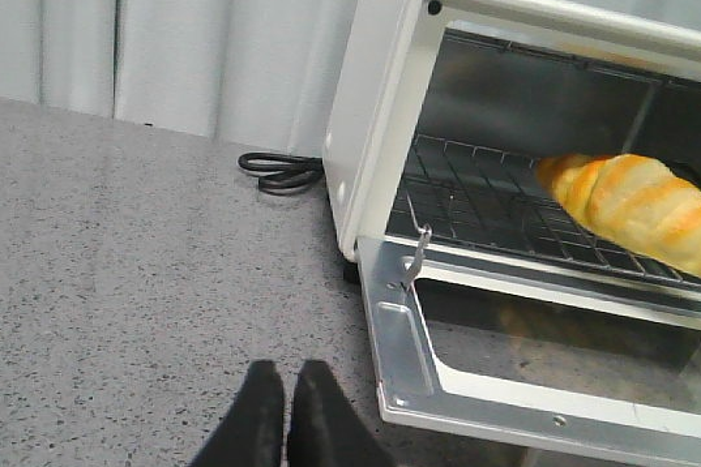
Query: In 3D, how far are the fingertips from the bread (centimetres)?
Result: 35 centimetres
